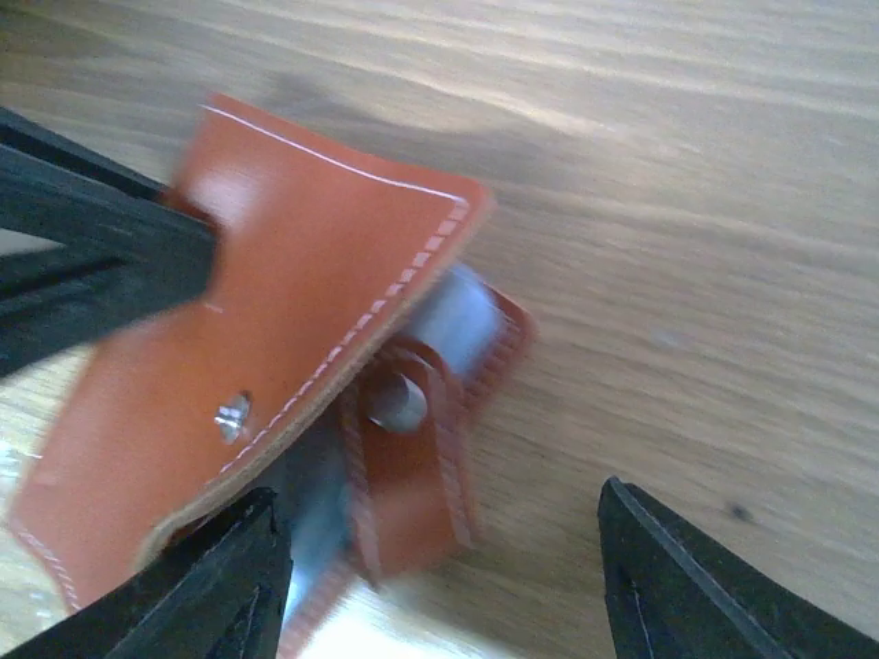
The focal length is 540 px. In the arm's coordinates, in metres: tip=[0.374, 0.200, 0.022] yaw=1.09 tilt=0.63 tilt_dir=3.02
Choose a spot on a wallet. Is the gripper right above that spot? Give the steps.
Wallet: pixel (344, 350)
Spot straight below the gripper: (444, 516)
Error right in the picture ≈ -0.010 m
Error up in the picture ≈ 0.028 m
Picture right, in the arm's axes = (cos(yaw), sin(yaw)) = (cos(1.09), sin(1.09)) = (0.462, 0.887)
Picture up, in the arm's axes = (-sin(yaw), cos(yaw)) = (-0.887, 0.462)
Move = error right × picture right + error up × picture up = -0.010 × (0.462, 0.887) + 0.028 × (-0.887, 0.462) = (-0.029, 0.004) m
Goal = tip + move = (0.374, 0.200) + (-0.029, 0.004) = (0.345, 0.204) m
Distance to move = √((-0.029)² + 0.004²) = 0.029 m
Lined up (within 0.02 m)? 0.029 ≥ 0.02, so no
